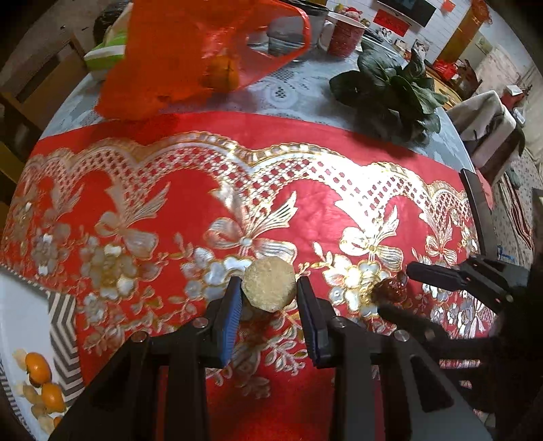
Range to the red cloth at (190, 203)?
It's 155 mm away.
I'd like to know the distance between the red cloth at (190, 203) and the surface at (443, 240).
I get 270 mm.
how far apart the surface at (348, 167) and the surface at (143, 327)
Straight line: 227 mm.
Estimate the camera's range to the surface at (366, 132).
The camera is 213 mm from the surface at (366, 132).
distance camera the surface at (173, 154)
About 167 mm.
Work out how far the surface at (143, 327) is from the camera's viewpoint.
Roughly 121 mm.
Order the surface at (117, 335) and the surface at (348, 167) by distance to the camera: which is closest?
The surface at (117, 335), I think.
